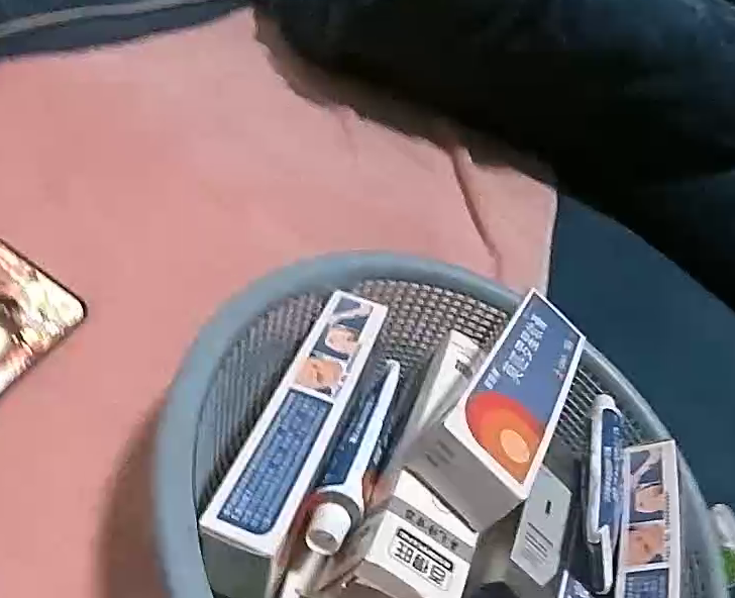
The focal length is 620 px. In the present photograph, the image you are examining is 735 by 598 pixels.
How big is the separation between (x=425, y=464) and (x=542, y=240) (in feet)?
1.299

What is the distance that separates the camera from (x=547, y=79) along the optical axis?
561mm

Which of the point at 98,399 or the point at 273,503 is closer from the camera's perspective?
the point at 273,503

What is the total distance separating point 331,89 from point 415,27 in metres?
0.128

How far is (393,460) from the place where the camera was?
0.666 ft

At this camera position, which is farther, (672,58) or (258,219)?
(672,58)

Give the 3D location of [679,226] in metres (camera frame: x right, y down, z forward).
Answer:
(0.372, -0.098, 0.668)

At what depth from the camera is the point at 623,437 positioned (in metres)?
0.239

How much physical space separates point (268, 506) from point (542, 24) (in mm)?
492

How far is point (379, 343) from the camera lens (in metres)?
0.249

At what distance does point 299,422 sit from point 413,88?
1.639ft

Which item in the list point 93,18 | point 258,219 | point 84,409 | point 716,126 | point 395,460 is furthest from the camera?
point 716,126

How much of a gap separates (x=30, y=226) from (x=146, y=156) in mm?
117

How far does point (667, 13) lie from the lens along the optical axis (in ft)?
1.664

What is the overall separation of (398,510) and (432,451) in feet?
0.069

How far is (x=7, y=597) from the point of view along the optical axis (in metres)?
0.178

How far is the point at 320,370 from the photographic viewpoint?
0.715 ft

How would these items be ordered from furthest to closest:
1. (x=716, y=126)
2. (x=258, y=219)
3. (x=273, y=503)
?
(x=716, y=126)
(x=258, y=219)
(x=273, y=503)

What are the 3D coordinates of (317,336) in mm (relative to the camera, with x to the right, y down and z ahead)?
(-19, 14, 231)

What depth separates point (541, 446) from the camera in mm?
199

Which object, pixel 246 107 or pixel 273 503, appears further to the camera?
pixel 246 107

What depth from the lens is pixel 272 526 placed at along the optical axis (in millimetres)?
165

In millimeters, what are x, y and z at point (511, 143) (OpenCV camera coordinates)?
(165, -175, 672)
